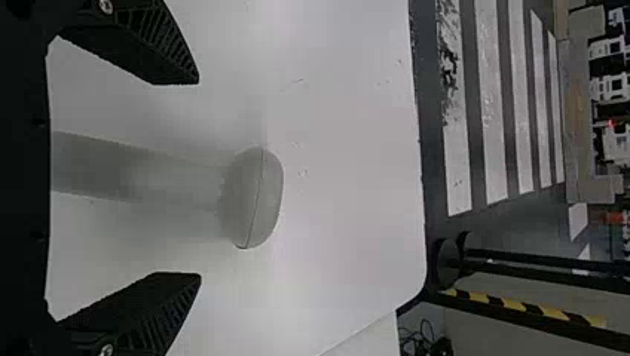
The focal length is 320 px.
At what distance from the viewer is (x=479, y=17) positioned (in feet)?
8.965

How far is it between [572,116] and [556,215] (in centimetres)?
204.4

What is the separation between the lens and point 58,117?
18.5cm

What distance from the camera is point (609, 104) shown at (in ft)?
23.361

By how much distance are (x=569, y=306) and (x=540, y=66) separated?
3622 millimetres

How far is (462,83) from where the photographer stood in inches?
96.40

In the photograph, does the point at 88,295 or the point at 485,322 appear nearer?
the point at 88,295

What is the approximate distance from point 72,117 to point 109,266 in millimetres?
93

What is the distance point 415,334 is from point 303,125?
1873 mm

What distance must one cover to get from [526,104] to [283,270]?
424.7cm

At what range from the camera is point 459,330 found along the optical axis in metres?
2.031

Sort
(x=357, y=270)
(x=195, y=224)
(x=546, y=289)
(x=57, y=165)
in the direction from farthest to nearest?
(x=546, y=289) > (x=357, y=270) > (x=195, y=224) > (x=57, y=165)

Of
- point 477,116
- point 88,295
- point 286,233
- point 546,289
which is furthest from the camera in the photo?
point 477,116

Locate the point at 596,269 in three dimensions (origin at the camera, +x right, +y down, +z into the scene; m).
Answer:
(1.600, 0.538, 1.852)

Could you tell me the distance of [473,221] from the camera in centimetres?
248.9

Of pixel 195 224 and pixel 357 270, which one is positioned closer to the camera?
pixel 195 224

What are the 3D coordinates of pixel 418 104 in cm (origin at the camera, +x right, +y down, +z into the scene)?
(59.8, -44.0, 196.3)

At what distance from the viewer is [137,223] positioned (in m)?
0.211

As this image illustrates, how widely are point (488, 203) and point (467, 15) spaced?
5.089 ft

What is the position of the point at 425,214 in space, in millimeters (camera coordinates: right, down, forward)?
(649, 232, 1982)

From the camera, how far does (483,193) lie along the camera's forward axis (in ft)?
8.712

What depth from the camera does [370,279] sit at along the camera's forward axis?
0.376 metres

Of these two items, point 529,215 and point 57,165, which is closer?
point 57,165
